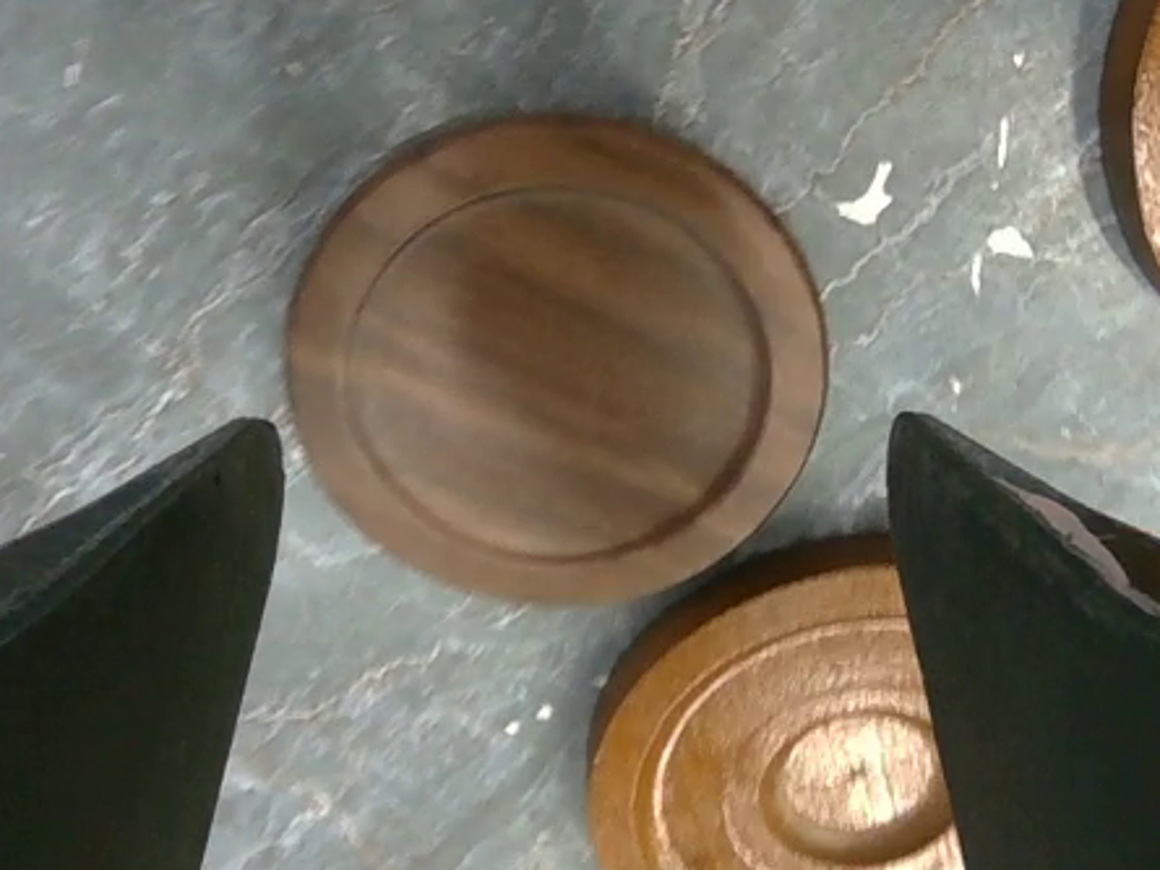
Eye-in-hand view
Tell me if the dark brown coaster seen at (556, 358) would slide into a 5 inches opening without touching the sides. True or false?
true

